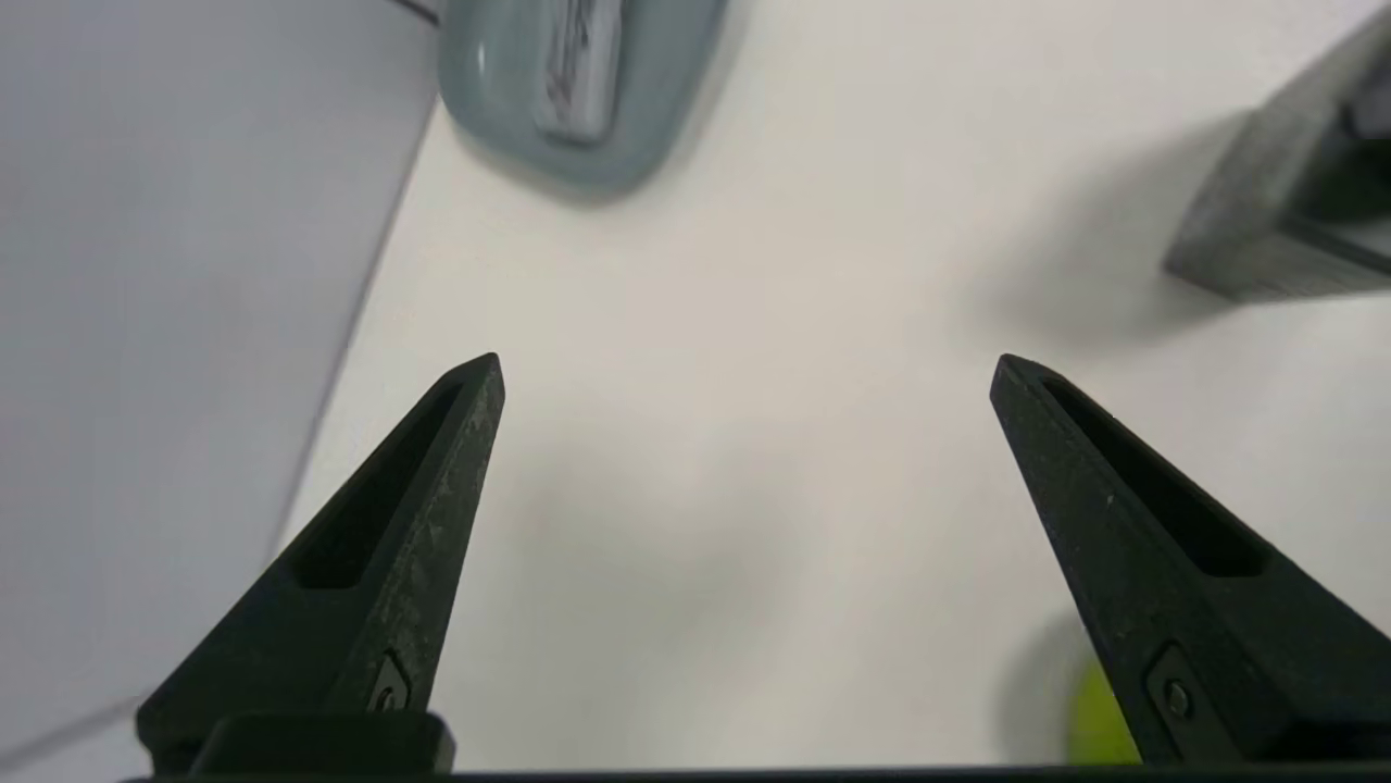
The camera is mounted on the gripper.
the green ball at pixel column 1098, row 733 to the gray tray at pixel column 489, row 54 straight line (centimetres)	38.9
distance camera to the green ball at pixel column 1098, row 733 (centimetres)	24.9
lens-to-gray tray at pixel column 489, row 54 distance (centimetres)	34.1
